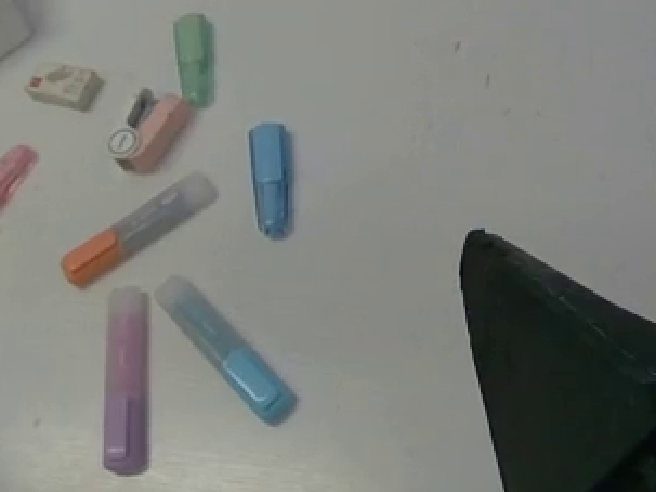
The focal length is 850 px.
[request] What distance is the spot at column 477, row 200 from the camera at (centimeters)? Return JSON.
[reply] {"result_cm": 55.4}
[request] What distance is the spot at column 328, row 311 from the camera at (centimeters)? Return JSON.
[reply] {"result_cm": 54.7}
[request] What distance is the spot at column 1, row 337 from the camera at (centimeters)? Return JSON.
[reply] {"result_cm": 58.8}
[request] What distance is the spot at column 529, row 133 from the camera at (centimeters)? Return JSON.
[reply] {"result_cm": 56.5}
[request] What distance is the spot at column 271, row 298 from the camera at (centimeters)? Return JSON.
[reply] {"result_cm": 55.8}
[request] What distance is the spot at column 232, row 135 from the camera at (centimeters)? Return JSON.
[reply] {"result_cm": 61.5}
